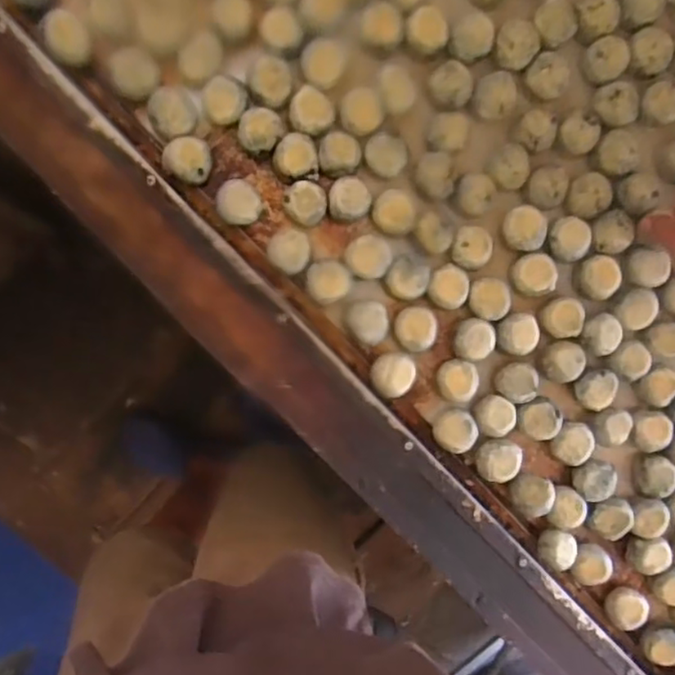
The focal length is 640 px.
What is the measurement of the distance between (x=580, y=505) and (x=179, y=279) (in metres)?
0.43

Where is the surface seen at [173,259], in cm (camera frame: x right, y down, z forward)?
(-13.5, -6.3, 52.1)

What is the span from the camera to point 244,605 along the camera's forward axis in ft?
1.53

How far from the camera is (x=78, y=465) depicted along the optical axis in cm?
131.9

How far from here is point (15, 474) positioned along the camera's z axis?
1284 millimetres

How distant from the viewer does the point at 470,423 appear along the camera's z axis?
60.3 cm

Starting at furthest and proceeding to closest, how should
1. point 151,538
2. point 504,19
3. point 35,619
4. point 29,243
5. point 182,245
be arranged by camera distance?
point 35,619 → point 29,243 → point 151,538 → point 504,19 → point 182,245

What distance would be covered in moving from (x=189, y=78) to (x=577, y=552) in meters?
0.57

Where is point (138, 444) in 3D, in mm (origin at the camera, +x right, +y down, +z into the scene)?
(-437, 236, 1348)

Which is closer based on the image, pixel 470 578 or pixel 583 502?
pixel 470 578

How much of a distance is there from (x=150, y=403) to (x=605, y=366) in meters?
0.98

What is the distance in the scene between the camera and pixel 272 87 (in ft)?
1.88

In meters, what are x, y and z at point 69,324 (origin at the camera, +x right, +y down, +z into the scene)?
(-0.565, -0.027, 1.305)

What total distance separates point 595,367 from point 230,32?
45.5cm

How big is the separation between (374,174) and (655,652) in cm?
54.4

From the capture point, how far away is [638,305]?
0.64 m

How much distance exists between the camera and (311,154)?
56.4cm

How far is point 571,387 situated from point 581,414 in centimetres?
2.8

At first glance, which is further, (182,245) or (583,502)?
(583,502)

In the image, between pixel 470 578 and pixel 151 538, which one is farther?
pixel 151 538

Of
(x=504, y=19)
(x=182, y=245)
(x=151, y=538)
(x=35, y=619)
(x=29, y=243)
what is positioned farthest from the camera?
(x=35, y=619)

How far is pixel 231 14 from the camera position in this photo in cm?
55.5

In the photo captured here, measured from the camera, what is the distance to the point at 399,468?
0.54 meters
